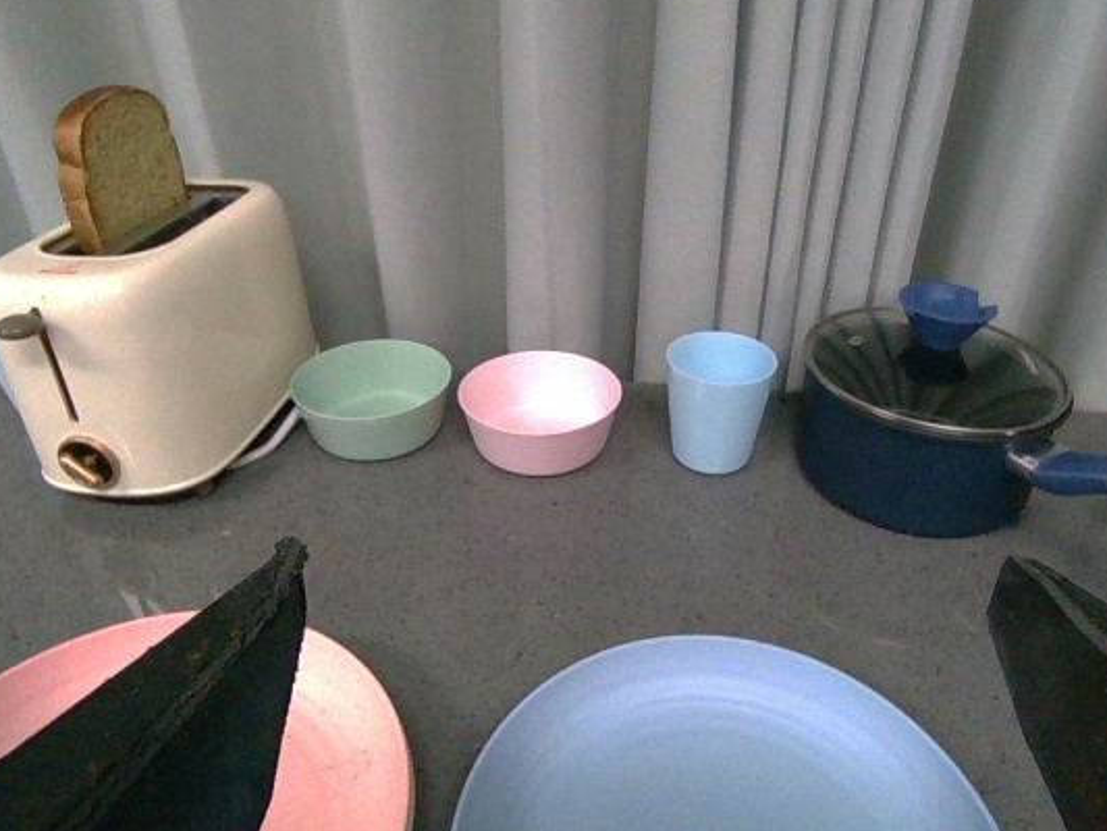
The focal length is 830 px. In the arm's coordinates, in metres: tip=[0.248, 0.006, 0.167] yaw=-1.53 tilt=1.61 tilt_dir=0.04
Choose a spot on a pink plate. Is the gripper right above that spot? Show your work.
Pink plate: pixel (339, 811)
Where the gripper would land: below the picture
Offset right in the picture ≈ -0.116 m
Offset up in the picture ≈ 0.151 m
Picture right, in the arm's axes = (cos(yaw), sin(yaw)) = (cos(-1.53), sin(-1.53)) = (0.041, -0.999)
Picture up, in the arm's axes = (-sin(yaw), cos(yaw)) = (0.999, 0.041)
Move = offset right · picture right + offset up · picture up = -0.116 · (0.041, -0.999) + 0.151 · (0.999, 0.041) = (0.146, 0.122) m
Target = tip + move = (0.248, 0.006) + (0.146, 0.122) = (0.394, 0.128) m
Distance to move = √(0.146² + 0.122²) = 0.190 m
Lined up (within 0.02 m)? 0.190 ≥ 0.02, so no
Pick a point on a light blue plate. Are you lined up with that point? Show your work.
Light blue plate: pixel (678, 759)
Where the gripper would land: below the picture
Offset right in the picture ≈ 0.033 m
Offset up in the picture ≈ 0.185 m
Picture right, in the arm's axes = (cos(yaw), sin(yaw)) = (cos(-1.53), sin(-1.53)) = (0.041, -0.999)
Picture up, in the arm's axes = (-sin(yaw), cos(yaw)) = (0.999, 0.041)
Move = offset right · picture right + offset up · picture up = 0.033 · (0.041, -0.999) + 0.185 · (0.999, 0.041) = (0.186, -0.025) m
Target = tip + move = (0.248, 0.006) + (0.186, -0.025) = (0.434, -0.019) m
Distance to move = √(0.186² + (-0.025)²) = 0.188 m
Lined up (within 0.02 m)? 0.188 ≥ 0.02, so no
